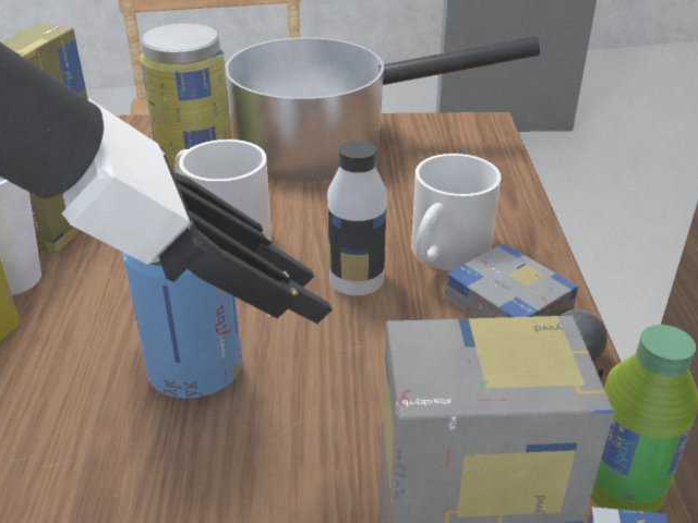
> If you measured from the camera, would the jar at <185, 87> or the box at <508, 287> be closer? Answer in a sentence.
Of the box at <508, 287> and the jar at <185, 87>, the one nearer the lens is the box.
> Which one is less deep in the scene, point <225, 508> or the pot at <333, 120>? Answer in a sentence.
Measured from the camera, the closer of point <225, 508> and the pot at <333, 120> is point <225, 508>.
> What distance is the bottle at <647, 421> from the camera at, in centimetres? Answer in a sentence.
Relative to the camera, the bottle at <647, 421> sits at a depth of 45 cm.
